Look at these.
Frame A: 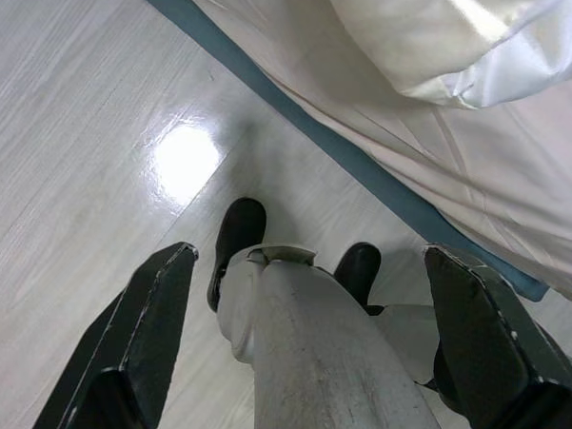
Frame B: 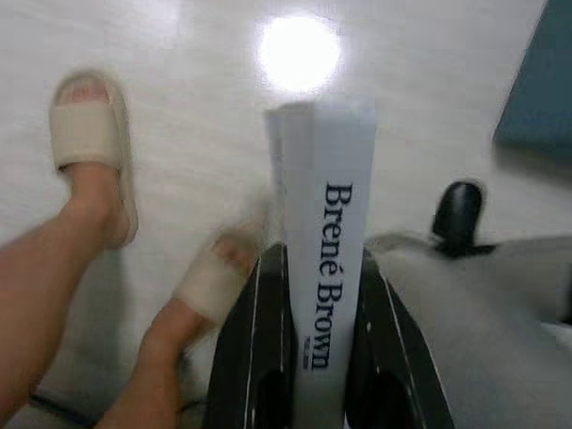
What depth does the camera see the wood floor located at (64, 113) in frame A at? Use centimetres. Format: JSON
{"value_cm": 57}
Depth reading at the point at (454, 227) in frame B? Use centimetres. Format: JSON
{"value_cm": 59}
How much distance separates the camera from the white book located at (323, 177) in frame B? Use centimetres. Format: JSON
{"value_cm": 7}
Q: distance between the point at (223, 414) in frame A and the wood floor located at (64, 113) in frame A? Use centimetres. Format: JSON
{"value_cm": 54}
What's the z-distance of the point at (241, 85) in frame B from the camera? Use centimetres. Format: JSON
{"value_cm": 57}
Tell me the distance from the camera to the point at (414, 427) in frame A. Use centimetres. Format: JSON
{"value_cm": 13}
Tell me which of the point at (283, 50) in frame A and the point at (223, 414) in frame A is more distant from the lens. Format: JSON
{"value": "point at (223, 414) in frame A"}
